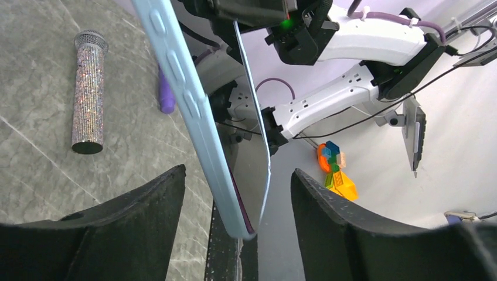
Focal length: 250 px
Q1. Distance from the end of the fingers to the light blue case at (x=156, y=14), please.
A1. 3.7 in from the fingertips.

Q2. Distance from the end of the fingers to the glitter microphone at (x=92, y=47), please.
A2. 16.1 in from the fingertips.

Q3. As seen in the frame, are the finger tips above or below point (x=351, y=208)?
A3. The finger tips appear above point (x=351, y=208) in the frame.

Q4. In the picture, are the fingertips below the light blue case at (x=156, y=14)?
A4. Yes.

